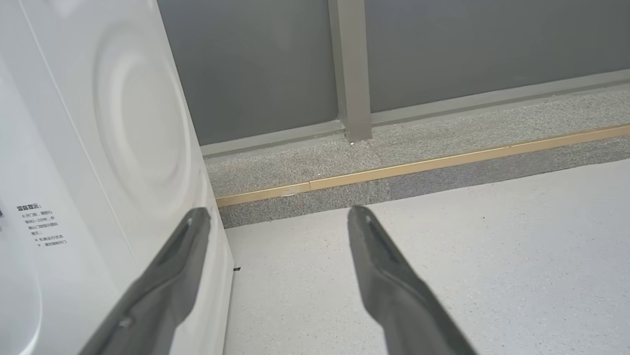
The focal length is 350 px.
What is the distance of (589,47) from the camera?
1.457 metres

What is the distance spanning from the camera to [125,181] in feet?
1.346

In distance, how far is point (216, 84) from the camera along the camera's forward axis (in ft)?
4.123

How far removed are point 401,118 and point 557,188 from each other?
569mm

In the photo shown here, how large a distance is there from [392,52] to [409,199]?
55.2 centimetres

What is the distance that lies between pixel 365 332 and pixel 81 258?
58.2cm

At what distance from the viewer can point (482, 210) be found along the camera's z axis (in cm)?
106.9

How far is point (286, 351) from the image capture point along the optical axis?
70.5 cm

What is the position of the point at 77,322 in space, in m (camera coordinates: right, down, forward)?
(-0.273, 0.166, 0.368)

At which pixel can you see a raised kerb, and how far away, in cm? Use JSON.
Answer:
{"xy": [464, 154], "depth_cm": 113.9}

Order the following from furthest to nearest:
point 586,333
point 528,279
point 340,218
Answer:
1. point 340,218
2. point 528,279
3. point 586,333

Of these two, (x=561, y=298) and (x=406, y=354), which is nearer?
(x=406, y=354)

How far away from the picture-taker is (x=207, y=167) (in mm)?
1291

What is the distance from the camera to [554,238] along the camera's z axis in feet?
3.053

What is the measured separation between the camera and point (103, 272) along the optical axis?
345mm

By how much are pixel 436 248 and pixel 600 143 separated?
2.278 feet

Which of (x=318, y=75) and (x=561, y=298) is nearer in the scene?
(x=561, y=298)

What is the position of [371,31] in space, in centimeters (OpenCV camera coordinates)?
(19.5, -51.7, 128.4)
